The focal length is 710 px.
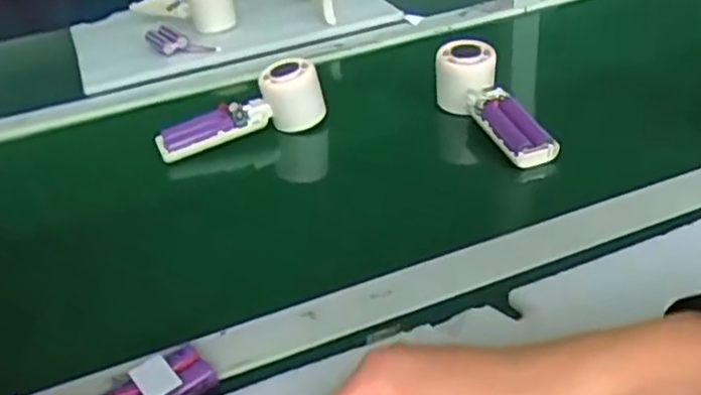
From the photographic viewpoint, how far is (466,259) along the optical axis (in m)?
0.500

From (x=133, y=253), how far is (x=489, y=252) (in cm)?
35.5

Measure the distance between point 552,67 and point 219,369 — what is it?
0.574 m

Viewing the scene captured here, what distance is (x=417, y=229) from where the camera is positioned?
74.6cm

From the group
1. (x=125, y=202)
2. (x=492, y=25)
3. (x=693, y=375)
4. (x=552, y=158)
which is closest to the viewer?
(x=693, y=375)

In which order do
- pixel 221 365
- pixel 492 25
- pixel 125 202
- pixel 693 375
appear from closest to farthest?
pixel 693 375 → pixel 221 365 → pixel 125 202 → pixel 492 25

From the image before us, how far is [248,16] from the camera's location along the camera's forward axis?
932mm

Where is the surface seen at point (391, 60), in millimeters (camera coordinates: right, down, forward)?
(48, -160, 829)

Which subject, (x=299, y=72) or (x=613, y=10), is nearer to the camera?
(x=299, y=72)

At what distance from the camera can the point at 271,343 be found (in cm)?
45.0

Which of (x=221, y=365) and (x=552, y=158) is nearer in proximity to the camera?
(x=221, y=365)

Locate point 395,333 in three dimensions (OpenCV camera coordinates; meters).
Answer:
(0.028, 0.085, 0.443)

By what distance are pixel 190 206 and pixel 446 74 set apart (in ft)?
0.909

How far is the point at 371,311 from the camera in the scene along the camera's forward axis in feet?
1.528

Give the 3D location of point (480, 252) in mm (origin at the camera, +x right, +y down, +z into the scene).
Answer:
(93, 39, 505)

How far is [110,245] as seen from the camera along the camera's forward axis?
0.673 m

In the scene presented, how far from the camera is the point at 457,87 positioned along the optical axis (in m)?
0.669

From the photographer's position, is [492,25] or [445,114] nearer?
[445,114]

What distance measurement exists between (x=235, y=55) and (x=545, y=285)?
0.533m

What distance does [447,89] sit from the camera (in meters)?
0.682

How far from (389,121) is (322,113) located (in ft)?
0.219

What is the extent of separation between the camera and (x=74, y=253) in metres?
0.663

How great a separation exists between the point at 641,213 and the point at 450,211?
0.791 ft
